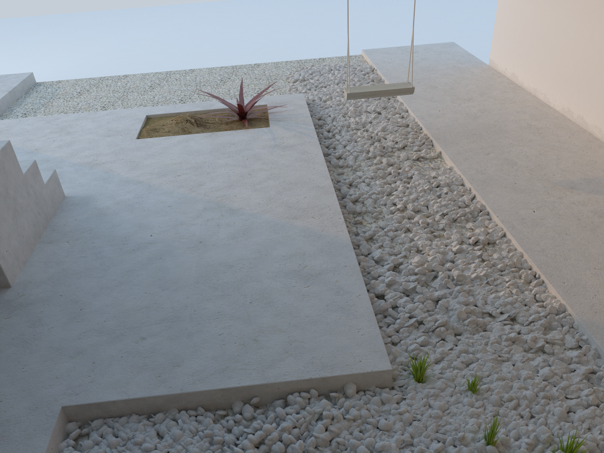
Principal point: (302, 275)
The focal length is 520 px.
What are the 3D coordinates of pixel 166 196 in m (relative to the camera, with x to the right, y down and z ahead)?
(-0.82, -0.48, 3.14)

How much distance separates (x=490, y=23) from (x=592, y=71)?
286 inches

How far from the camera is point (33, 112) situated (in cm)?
499

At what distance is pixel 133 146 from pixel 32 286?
169 centimetres

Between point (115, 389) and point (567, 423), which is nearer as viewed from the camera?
point (567, 423)

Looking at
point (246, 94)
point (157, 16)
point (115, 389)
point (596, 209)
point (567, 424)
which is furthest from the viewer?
point (157, 16)

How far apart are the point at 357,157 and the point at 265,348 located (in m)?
2.08

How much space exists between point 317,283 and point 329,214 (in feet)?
2.05

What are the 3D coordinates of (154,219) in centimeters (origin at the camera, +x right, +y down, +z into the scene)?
(-83, -31, 291)

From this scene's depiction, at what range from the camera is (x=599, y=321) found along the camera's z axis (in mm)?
2127

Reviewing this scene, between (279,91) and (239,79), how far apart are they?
667 millimetres

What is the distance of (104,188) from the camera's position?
3.28 metres

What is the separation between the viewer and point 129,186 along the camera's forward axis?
3276 mm

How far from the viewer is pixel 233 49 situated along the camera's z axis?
9.36 metres

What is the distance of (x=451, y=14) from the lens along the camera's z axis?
10.8 m

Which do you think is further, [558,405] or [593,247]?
[593,247]

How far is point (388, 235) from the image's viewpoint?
9.18 ft

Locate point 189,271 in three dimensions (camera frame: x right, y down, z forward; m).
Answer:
(-0.54, -0.02, 2.49)

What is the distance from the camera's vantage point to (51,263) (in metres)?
2.61

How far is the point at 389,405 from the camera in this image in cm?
186

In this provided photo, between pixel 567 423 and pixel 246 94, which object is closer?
pixel 567 423

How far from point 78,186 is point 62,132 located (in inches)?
44.0

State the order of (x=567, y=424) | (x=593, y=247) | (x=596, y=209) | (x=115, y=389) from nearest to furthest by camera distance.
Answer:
(x=567, y=424) → (x=115, y=389) → (x=593, y=247) → (x=596, y=209)
